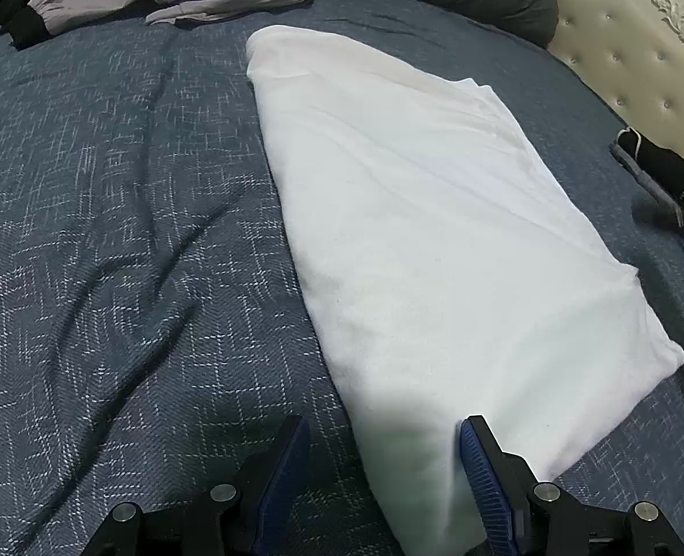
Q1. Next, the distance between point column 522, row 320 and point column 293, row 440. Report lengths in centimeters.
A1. 11.8 centimetres.

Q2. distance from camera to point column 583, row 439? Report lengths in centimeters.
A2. 12.7 centimetres.

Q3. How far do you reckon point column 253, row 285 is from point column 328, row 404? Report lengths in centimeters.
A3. 5.9 centimetres.

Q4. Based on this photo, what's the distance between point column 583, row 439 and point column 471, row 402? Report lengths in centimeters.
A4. 7.2 centimetres.

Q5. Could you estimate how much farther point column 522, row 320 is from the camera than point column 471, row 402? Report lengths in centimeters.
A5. 2.9 centimetres.

